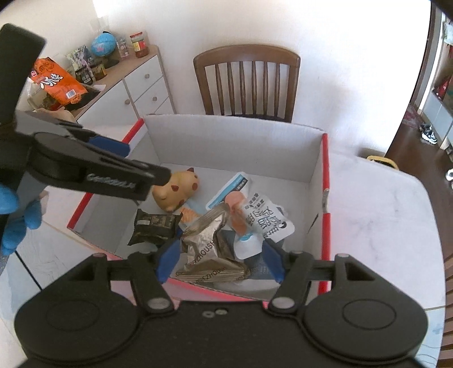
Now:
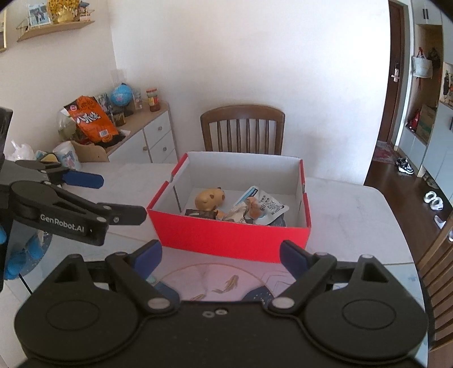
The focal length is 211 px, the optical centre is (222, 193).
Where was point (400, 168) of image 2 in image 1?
[423, 135]
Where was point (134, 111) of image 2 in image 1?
[120, 59]
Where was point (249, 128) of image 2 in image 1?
[255, 73]
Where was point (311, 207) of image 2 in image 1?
[332, 207]
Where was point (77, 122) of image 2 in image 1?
[41, 87]
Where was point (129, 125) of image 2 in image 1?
[108, 78]
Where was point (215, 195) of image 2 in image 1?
[181, 185]
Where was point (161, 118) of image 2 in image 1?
[149, 65]
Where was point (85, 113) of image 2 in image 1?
[45, 76]
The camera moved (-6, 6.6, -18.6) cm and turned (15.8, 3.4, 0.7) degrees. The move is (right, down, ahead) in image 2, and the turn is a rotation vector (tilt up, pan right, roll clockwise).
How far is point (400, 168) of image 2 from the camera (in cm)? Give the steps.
In image 1: (423, 135)
Lens distortion: too large to triangulate
Depth by eye ≈ 176.9 cm
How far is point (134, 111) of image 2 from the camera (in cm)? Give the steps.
In image 1: (120, 59)
Lens distortion: too large to triangulate
Depth by eye ≈ 119.9 cm
